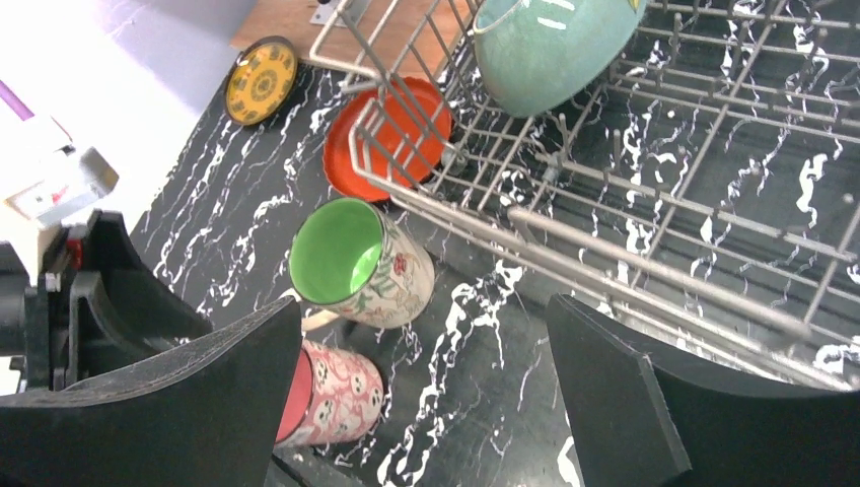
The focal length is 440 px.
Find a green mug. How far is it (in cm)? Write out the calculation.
Pixel: (339, 264)
Edges: (297, 232), (429, 298)
Size in the image = sqrt((429 - 297)^2 + (298 - 232)^2) = 148 px
Actual size ≈ 14.4 cm
Distance = focal length * actual size / size in the image = 440 * 14.4 / 148 = 42.8 cm
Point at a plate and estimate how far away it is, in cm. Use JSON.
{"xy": [339, 169], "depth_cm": 56.0}
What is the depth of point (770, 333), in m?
0.330
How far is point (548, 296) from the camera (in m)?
0.408
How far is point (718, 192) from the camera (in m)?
0.380
